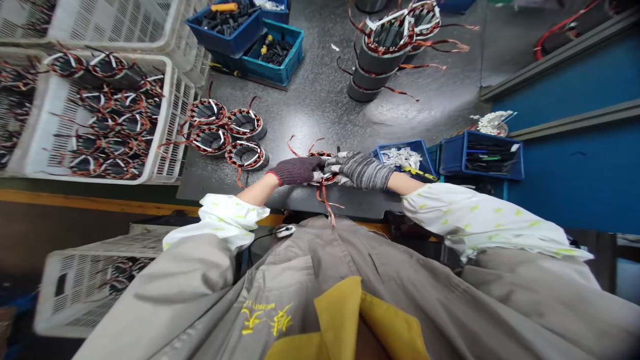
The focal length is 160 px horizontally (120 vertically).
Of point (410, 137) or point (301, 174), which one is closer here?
point (301, 174)

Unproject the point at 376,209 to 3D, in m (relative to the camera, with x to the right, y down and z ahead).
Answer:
(0.193, 0.133, 0.573)

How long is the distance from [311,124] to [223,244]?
531 millimetres

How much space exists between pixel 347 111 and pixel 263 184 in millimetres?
495

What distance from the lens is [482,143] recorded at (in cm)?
50.2

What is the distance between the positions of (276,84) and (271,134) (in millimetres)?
230

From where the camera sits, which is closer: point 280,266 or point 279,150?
point 280,266

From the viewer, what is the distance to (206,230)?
22.2 cm

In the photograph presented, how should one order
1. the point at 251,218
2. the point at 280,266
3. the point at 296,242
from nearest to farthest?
the point at 280,266, the point at 251,218, the point at 296,242

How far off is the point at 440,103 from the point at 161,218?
1936mm

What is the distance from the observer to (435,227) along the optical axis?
303 millimetres

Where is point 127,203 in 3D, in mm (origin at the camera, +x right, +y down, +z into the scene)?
(-1644, 264, 1235)

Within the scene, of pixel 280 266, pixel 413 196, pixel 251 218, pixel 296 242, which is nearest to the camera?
pixel 280 266

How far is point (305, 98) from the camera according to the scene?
0.574 m

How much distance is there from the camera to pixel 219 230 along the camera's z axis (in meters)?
0.228

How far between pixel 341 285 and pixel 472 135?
0.590m

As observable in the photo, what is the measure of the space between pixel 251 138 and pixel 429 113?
0.640m

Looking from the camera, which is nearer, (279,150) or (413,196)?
(413,196)

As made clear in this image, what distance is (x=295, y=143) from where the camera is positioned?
56.4 cm

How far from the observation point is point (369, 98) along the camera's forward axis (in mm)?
585

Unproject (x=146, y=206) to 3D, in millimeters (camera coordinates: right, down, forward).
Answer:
(-1478, 294, 1244)

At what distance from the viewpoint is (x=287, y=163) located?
12.68 inches

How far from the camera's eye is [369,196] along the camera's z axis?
563 millimetres
